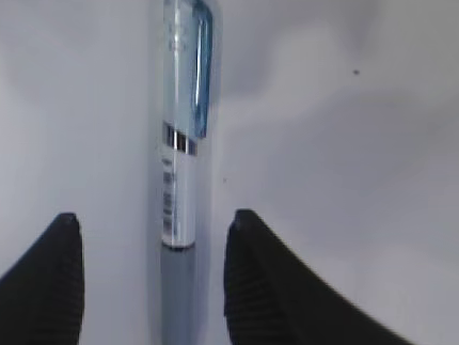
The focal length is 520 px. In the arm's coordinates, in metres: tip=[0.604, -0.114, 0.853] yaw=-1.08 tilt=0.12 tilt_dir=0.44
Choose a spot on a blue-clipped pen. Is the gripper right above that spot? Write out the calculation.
Blue-clipped pen: pixel (180, 158)
Spot straight below the gripper: (146, 137)
Offset right in the image ≈ 0.011 m
Offset up in the image ≈ -0.005 m
Image right, in the arm's axes = (cos(yaw), sin(yaw)) = (cos(-1.08), sin(-1.08)) = (0.471, -0.882)
Image up, in the arm's axes = (-sin(yaw), cos(yaw)) = (0.882, 0.471)
Move = offset right · image right + offset up · image up = 0.011 · (0.471, -0.882) + (-0.005) · (0.882, 0.471) = (0.001, -0.012) m
New position = tip + move = (0.604, -0.114) + (0.001, -0.012) = (0.605, -0.126) m
Length of the move = √(0.001² + (-0.012)²) = 0.012 m
Lined up (within 0.02 m)? 0.012 < 0.02, so yes
